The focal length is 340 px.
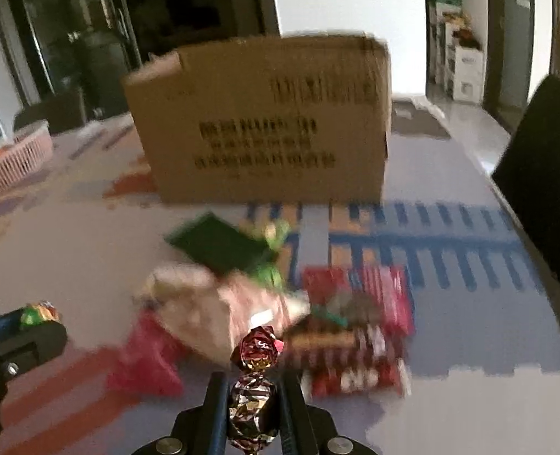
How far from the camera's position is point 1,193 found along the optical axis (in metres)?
0.539

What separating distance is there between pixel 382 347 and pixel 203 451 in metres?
0.134

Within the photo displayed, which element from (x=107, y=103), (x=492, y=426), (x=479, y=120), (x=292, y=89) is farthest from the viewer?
(x=479, y=120)

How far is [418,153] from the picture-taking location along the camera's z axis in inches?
16.46

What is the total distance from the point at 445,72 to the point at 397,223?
3.760 metres

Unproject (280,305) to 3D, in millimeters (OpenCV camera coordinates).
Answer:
(1, 46, 196)

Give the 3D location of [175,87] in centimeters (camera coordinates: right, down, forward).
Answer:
(-8.7, -12.6, 26.9)

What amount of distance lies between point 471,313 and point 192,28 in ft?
5.752

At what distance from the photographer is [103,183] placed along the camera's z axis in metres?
0.449

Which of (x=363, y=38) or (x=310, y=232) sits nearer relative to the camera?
(x=310, y=232)

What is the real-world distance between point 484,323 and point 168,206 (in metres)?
0.327

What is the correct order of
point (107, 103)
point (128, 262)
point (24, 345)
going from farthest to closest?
point (107, 103), point (128, 262), point (24, 345)

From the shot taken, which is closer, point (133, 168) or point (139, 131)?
point (139, 131)

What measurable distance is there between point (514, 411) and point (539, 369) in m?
0.043

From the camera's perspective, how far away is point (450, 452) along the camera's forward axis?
0.140 meters

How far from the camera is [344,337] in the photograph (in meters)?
0.188

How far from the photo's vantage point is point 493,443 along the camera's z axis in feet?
0.455

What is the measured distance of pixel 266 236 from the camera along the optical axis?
0.283 metres

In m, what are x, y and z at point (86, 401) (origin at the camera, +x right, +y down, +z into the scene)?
(-0.134, 0.115, 0.183)

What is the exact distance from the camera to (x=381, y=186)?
1.009 feet

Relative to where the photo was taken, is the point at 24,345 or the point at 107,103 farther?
the point at 107,103

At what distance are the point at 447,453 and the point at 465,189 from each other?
286 mm

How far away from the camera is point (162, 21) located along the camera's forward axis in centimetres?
143.3
